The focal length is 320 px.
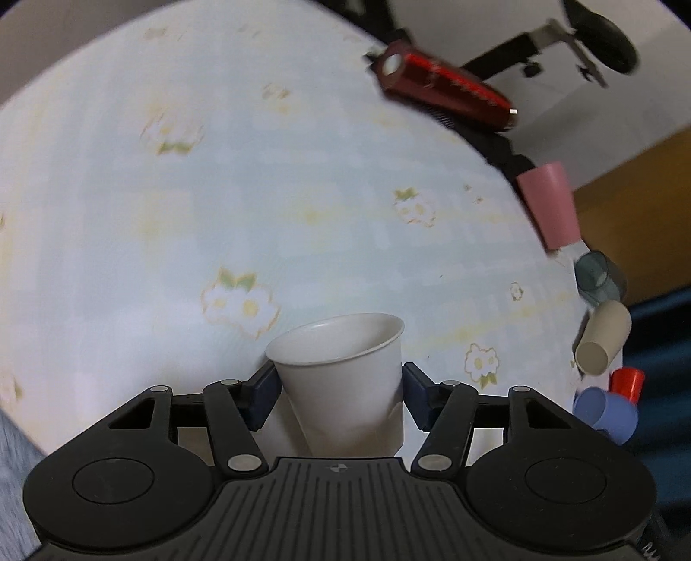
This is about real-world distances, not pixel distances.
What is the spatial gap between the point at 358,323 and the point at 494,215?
247 millimetres

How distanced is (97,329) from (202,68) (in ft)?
0.691

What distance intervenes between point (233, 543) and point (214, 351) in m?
0.132

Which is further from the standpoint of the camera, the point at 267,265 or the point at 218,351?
the point at 267,265

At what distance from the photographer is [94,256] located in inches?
5.39

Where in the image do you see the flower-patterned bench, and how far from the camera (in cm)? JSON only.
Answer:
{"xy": [173, 216], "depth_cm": 16.5}

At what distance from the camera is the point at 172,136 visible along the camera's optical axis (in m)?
0.174

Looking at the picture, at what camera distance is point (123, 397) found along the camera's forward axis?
0.424 feet

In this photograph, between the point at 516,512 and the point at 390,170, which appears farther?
the point at 390,170

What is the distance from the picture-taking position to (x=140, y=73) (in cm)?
16.9

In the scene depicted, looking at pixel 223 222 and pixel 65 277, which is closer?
pixel 65 277

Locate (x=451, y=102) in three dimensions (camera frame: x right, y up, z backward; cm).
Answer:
(12.7, 21.7, -30.9)

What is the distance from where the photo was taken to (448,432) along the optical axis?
2.85 inches

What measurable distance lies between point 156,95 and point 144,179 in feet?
0.252

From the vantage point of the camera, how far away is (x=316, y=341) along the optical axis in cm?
16.1

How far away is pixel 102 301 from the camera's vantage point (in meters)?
0.135

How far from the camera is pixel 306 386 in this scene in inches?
4.76

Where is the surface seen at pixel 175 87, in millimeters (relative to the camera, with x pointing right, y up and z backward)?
(-123, 152, -181)

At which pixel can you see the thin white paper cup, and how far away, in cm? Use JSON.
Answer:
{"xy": [346, 380], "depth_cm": 11.7}
